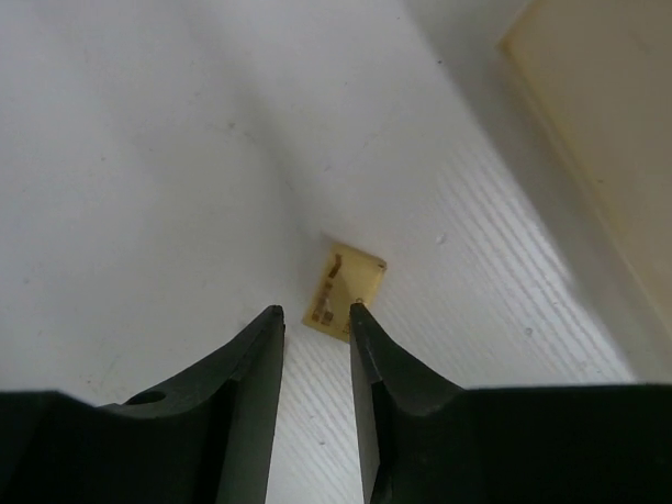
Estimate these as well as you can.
Query: How far does the small yellow tile at (346, 290) sit from the desk at (144, 155)? A rough figure will do.
Result: I get 10 centimeters.
Query: Please tell me whether the desk at (144, 155) or the spot at (373, 364) is farther from the camera.
Result: Looks like the desk at (144, 155).
Query: Tell me how far it is between the spot at (55, 281) and the spot at (282, 320). A rough figure will do.
Result: Around 11 centimeters.
Query: camera to the spot at (282, 320) distance pls
A rough figure will do.
Result: That's 14 centimeters.
Query: What is the distance between the camera and the small yellow tile at (346, 290)? A rough figure will do.
Result: Somewhere near 16 centimeters.
Query: What's the camera depth reading for the spot at (616, 234)? A rough figure will do.
Result: I'd estimate 16 centimeters.
Query: Depth to the spot at (55, 281), please. A rough figure will do.
Result: The depth is 18 centimeters.
Query: Measure the straight-line distance from the spot at (399, 73) to the spot at (616, 234). A rough figure will do.
Result: Close to 10 centimeters.
